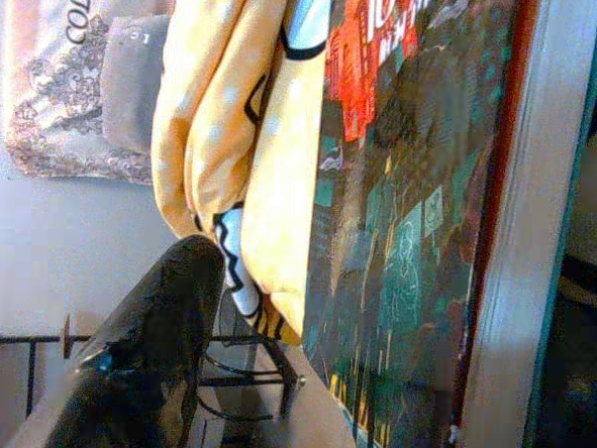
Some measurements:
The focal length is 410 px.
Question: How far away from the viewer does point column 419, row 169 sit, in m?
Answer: 0.091 m or so.

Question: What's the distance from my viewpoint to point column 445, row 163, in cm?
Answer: It's roughly 7.8 cm from the lens.

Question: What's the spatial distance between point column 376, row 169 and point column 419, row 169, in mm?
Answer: Roughly 32 mm in a straight line.

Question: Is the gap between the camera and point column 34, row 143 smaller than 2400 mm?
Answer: Yep.

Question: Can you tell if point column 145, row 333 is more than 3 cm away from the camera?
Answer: Yep.

